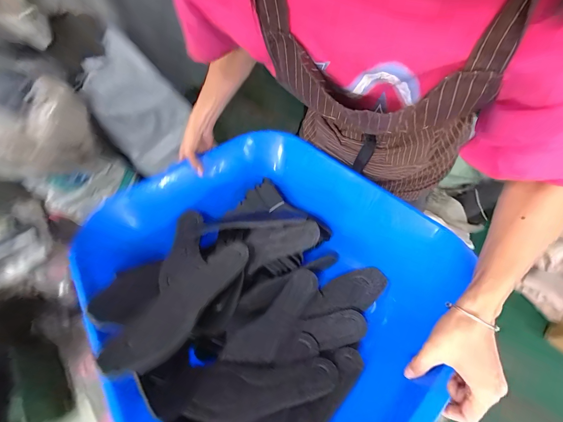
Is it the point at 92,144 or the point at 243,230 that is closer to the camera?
the point at 243,230

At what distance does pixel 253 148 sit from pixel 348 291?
15.80 inches

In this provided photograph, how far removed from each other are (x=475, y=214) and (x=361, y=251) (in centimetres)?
102.8

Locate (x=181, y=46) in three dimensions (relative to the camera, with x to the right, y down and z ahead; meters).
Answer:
(-0.680, -1.113, 1.615)

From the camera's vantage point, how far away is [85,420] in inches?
18.27

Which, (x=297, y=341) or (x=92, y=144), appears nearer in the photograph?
(x=297, y=341)

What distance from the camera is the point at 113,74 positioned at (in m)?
0.98

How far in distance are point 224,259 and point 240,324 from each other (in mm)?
117

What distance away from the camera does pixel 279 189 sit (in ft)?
2.07

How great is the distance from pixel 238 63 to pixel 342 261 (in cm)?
46.6

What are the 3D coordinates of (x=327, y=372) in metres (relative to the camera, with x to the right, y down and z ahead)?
(0.075, 0.262, 0.388)

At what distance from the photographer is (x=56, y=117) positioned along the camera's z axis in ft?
2.79

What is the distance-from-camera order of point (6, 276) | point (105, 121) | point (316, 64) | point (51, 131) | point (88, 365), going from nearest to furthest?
point (316, 64), point (6, 276), point (88, 365), point (51, 131), point (105, 121)

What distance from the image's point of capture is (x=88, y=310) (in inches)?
12.80

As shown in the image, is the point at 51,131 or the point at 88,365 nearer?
the point at 88,365

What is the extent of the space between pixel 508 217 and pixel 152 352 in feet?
1.56

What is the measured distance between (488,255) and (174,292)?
451 mm

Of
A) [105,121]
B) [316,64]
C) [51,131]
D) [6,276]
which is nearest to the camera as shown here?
[316,64]

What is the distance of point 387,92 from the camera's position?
25.2 centimetres

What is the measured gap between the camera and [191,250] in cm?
49.7

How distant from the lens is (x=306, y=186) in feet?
2.00

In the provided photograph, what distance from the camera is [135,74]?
1049mm

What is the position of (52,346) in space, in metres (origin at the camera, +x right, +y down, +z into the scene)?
(-0.486, 0.288, 0.507)
